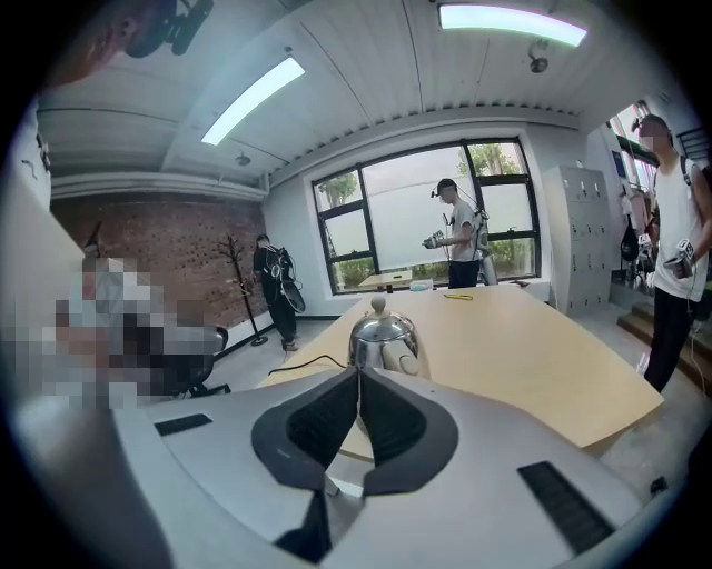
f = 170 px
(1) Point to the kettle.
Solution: (383, 338)
